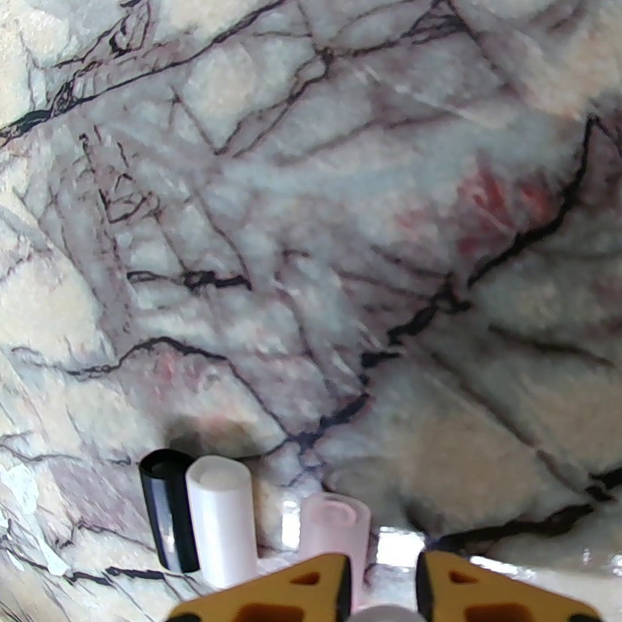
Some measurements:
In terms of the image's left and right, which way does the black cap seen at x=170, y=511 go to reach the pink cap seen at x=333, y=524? Right
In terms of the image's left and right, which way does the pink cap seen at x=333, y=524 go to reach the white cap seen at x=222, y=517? Left
